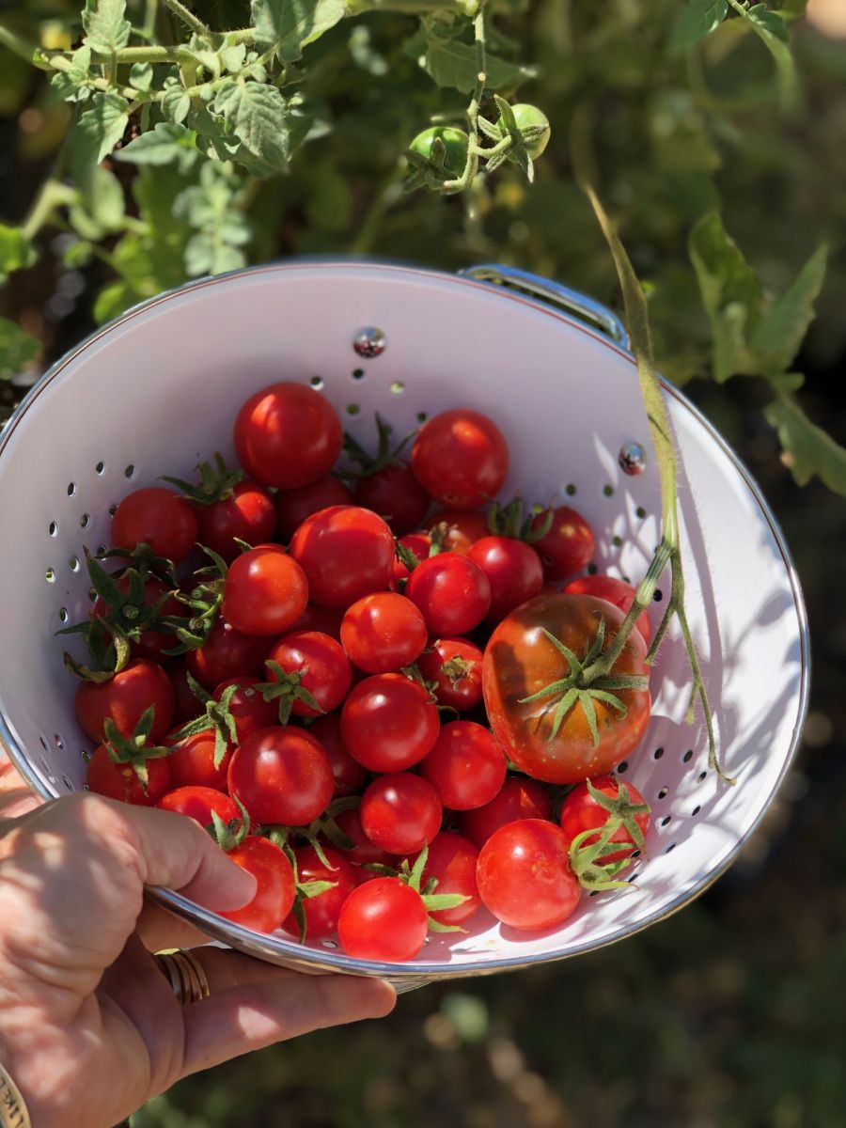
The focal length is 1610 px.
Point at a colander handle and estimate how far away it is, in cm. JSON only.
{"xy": [553, 297], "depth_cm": 51.4}
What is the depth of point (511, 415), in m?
0.549
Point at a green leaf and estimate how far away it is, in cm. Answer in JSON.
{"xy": [726, 291], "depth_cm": 55.7}
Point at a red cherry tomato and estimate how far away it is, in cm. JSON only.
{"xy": [528, 875], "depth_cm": 46.2}
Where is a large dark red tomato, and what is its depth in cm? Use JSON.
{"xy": [547, 666], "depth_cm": 47.2}
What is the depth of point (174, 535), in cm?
51.1
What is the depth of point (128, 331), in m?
0.485
